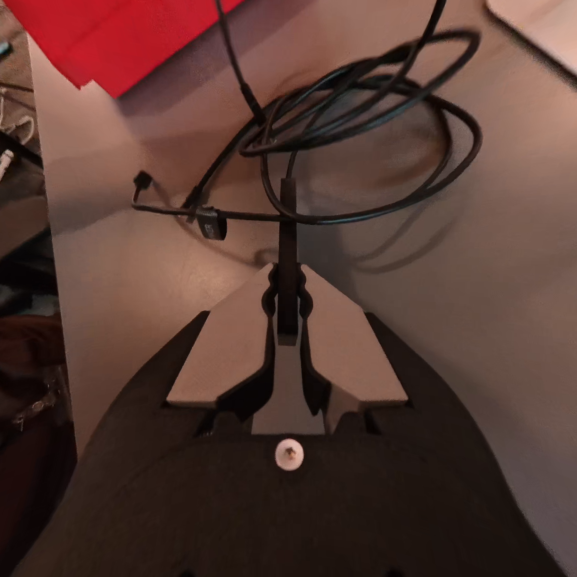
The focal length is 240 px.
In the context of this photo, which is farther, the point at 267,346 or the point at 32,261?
the point at 32,261

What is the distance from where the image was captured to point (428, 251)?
0.551ft

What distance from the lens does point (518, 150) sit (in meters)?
0.168

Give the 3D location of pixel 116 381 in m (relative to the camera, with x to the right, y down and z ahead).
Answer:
(-0.145, 0.078, 0.203)

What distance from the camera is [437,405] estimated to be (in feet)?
0.208

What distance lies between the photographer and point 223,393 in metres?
0.065

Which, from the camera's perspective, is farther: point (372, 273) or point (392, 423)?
point (372, 273)

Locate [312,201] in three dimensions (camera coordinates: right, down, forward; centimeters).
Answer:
(1.9, -7.1, 19.7)

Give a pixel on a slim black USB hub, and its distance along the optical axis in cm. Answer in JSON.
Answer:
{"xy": [286, 282], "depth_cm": 13.0}

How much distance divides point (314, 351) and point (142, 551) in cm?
5.5

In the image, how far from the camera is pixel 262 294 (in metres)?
0.105

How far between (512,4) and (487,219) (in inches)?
7.01

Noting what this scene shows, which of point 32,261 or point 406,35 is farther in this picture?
point 32,261

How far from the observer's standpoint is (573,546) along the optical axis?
0.400 ft

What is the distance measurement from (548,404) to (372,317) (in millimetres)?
133

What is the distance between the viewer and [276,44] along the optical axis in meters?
0.241

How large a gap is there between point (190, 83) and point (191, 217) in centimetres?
16.0

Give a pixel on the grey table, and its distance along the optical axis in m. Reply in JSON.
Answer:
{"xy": [468, 281], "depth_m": 0.158}

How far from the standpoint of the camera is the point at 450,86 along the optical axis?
0.189 meters
